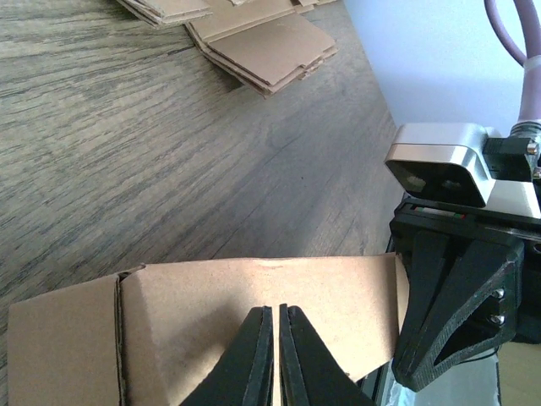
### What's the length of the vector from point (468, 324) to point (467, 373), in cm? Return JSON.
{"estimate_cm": 51.5}

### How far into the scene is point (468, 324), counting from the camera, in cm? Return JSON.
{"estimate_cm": 18.4}

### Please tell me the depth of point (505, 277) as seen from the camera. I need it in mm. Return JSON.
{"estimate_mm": 160}

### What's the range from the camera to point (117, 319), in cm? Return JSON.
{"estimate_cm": 8.1}

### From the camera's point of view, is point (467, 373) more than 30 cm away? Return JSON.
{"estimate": true}

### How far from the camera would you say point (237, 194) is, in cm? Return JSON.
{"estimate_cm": 24.2}

